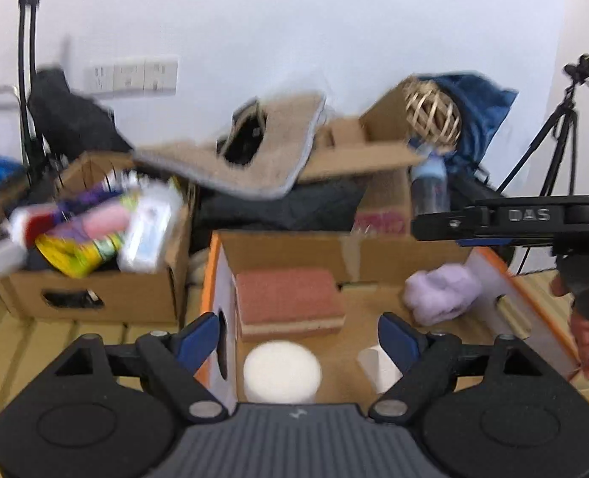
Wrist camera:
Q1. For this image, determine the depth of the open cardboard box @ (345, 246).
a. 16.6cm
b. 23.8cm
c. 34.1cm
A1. c.

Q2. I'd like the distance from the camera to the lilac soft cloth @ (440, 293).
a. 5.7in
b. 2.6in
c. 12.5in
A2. c.

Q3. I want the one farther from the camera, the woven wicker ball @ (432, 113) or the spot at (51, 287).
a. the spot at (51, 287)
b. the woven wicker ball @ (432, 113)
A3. b.

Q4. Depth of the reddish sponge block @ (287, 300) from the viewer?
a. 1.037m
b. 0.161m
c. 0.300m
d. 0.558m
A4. c.

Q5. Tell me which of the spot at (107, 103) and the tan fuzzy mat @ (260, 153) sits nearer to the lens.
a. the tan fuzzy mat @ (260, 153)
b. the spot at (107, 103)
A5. a.

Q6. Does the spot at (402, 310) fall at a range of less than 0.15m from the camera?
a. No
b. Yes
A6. a.

